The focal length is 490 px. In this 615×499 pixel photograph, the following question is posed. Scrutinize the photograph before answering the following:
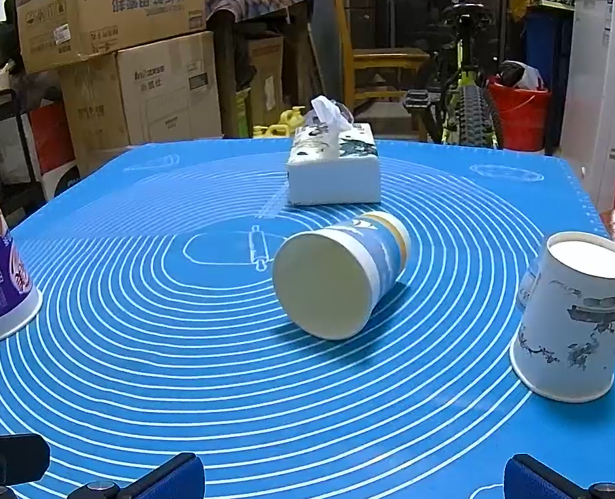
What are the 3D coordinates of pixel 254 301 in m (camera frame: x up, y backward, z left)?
(-0.037, -0.352, 0.038)

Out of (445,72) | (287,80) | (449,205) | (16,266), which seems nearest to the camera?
(16,266)

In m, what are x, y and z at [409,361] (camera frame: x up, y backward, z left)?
(-0.067, -0.281, -0.061)

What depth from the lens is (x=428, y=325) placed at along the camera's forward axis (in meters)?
0.31

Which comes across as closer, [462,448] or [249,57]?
[462,448]

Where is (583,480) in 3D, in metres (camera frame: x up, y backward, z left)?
(-0.108, -0.190, -0.134)

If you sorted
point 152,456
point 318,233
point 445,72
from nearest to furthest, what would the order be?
point 152,456
point 318,233
point 445,72

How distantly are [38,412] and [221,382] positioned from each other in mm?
125

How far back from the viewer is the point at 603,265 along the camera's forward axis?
219 millimetres

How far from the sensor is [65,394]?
0.922 ft

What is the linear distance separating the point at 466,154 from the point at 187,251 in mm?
402

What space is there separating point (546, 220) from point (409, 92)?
1.00 meters

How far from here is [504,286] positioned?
13.61 inches

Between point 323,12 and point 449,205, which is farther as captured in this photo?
point 323,12

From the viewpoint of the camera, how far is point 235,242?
17.28 inches

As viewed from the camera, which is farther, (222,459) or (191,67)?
(191,67)

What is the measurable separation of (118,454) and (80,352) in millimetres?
109

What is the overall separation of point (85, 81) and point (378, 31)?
2.35 meters

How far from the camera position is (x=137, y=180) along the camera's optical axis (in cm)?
64.5

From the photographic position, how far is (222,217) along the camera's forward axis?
19.51 inches

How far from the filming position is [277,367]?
287 millimetres

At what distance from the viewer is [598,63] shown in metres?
1.30

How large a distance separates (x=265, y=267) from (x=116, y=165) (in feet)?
1.48
